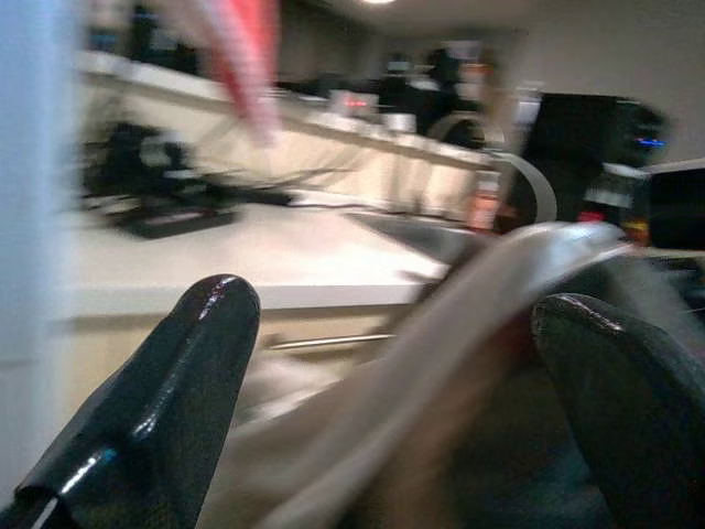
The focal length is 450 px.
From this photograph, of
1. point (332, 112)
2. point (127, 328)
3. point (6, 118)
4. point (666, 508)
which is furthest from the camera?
point (332, 112)

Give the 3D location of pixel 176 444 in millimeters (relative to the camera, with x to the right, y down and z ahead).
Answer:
(-25, 25, 64)

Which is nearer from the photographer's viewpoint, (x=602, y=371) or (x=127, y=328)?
(x=602, y=371)

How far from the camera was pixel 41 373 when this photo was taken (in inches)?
9.41

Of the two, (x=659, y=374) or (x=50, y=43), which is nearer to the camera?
(x=659, y=374)

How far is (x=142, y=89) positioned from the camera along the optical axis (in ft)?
2.71

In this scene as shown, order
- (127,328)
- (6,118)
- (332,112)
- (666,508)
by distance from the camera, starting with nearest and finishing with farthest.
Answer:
(666,508)
(6,118)
(127,328)
(332,112)

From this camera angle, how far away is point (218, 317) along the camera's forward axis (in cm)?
8.0

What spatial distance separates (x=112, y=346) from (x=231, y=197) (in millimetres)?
369

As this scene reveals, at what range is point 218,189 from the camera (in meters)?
0.77

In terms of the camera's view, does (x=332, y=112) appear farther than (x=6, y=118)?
Yes

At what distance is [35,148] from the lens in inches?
7.91

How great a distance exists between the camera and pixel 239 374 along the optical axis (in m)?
0.09

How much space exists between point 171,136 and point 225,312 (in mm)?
818

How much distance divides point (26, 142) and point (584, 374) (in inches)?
9.20

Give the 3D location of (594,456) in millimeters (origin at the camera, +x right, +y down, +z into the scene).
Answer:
(44, 35, 82)

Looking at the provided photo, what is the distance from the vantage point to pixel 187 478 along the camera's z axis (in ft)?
0.22

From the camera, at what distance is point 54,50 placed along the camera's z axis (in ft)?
0.64

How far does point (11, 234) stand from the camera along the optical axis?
207mm

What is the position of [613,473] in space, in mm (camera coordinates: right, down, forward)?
(44, 35, 76)

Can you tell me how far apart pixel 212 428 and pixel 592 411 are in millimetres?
69
